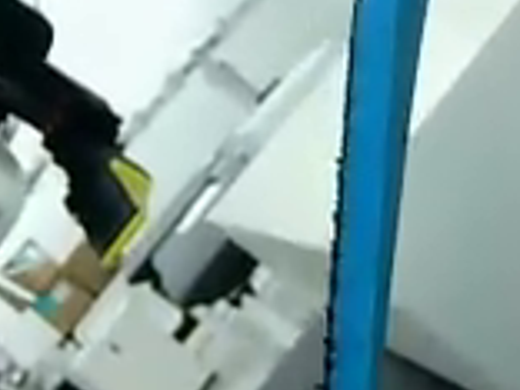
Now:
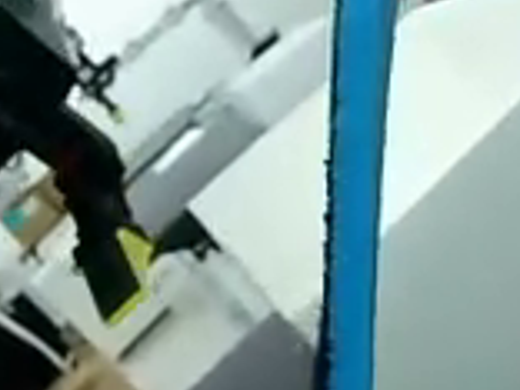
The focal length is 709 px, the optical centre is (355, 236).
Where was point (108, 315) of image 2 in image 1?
[108, 253]
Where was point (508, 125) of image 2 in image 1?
out of view
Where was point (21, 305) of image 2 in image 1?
out of view
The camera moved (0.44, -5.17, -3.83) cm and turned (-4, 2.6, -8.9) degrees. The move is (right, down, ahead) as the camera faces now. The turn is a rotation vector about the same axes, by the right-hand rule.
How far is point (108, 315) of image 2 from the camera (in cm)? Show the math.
In image 1: (108, 253)
Lens distortion: too large to triangulate
Estimated depth ≈ 25.1 cm
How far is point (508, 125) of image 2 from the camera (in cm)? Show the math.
In image 1: out of view, so can't triangulate
Estimated depth ≈ 31.7 cm
